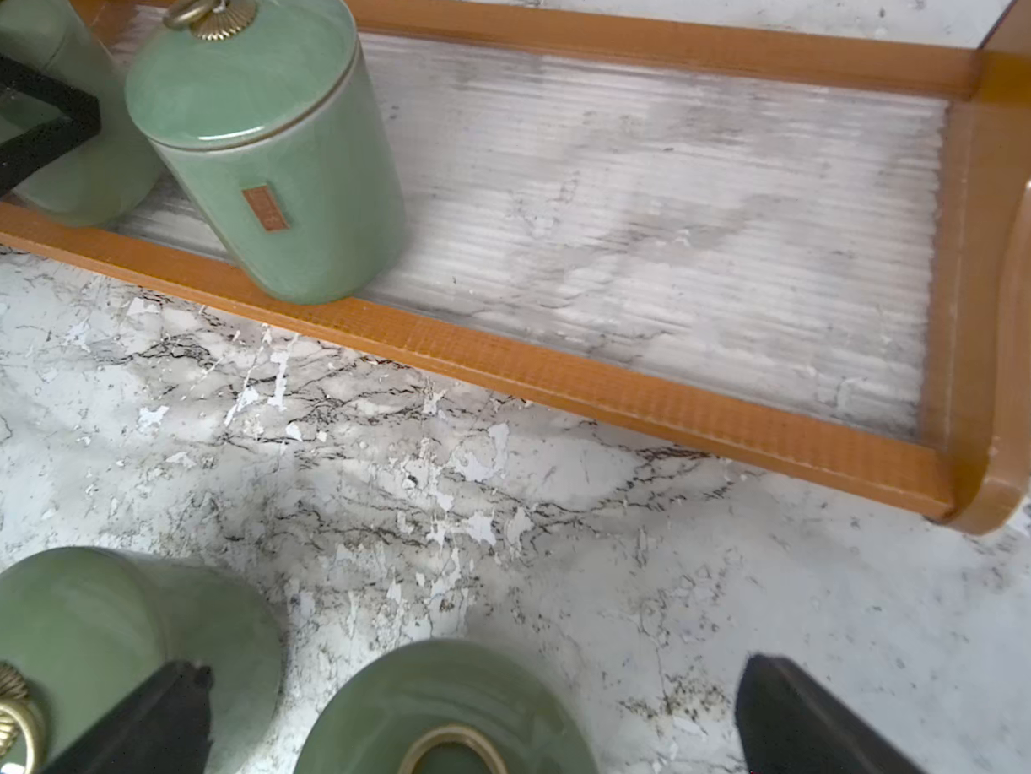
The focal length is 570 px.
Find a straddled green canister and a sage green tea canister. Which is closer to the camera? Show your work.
Straddled green canister: pixel (250, 83), depth ≈ 17.1 cm
Sage green tea canister: pixel (81, 618), depth ≈ 15.0 cm
Comparison: 15.0 < 17.1
Answer: sage green tea canister
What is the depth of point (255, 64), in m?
0.173
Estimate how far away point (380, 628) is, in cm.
21.5
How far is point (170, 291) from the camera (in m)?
0.267
